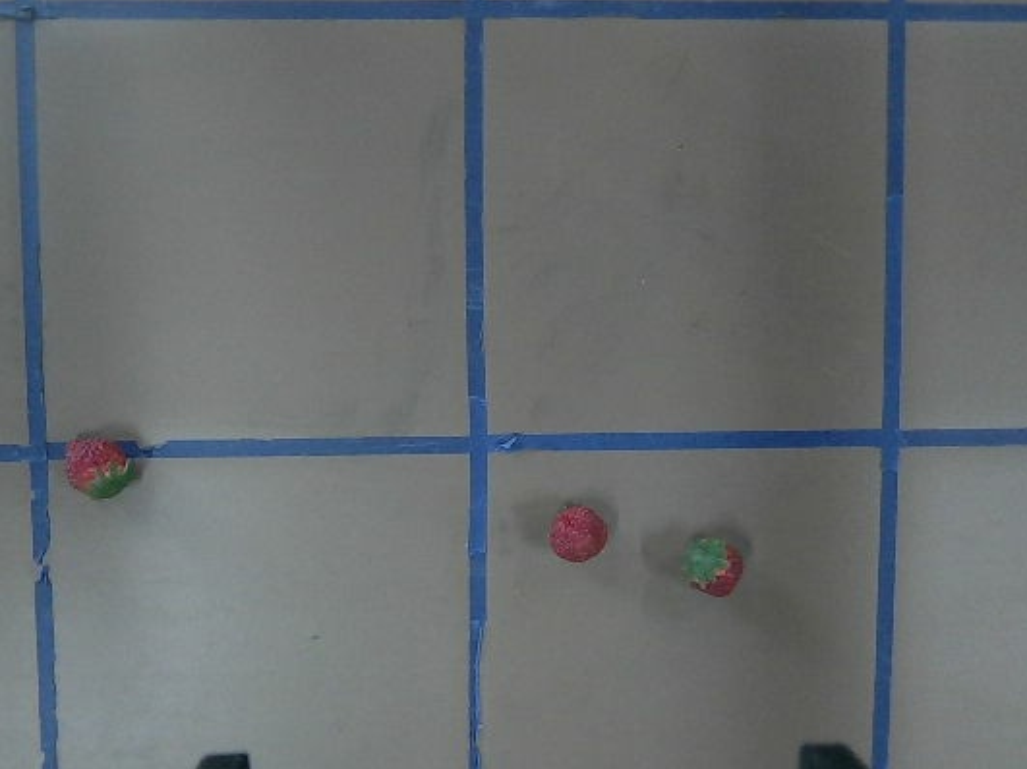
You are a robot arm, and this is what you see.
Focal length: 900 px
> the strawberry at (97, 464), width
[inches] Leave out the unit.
1.4
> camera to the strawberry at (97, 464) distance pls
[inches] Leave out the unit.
18.5
